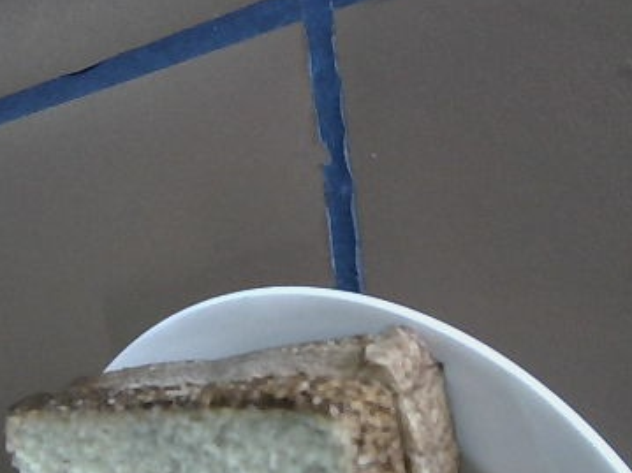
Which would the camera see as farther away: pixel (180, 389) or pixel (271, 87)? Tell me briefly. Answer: Pixel (271, 87) is the farther one.
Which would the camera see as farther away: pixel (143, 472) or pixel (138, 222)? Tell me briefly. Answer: Pixel (138, 222) is the farther one.
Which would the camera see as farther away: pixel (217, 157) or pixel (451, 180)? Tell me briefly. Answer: Pixel (217, 157) is the farther one.
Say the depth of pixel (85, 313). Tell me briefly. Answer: Approximately 11.1 in.
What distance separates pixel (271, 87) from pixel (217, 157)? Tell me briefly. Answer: About 1.1 in.
